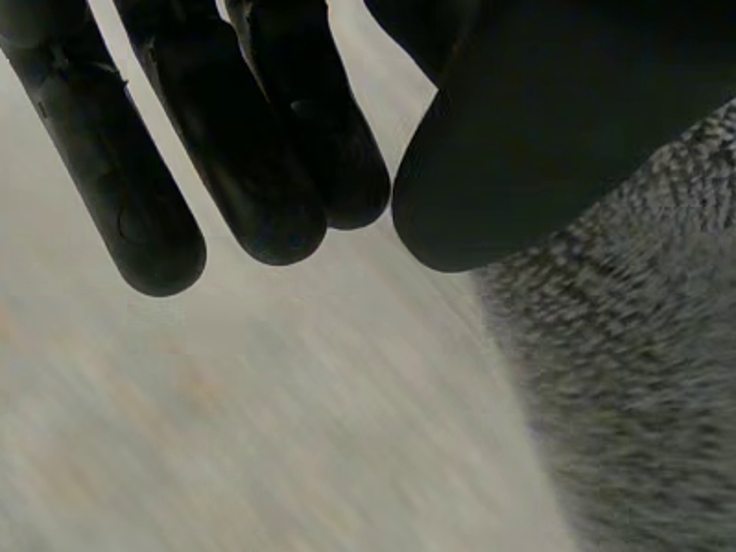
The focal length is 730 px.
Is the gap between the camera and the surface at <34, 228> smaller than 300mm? No.
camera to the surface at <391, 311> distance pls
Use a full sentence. The camera sees the surface at <391, 311> at a depth of 722mm.
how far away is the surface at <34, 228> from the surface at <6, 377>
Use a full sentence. Going straight from the surface at <6, 377> to the surface at <34, 228> covers 147mm.
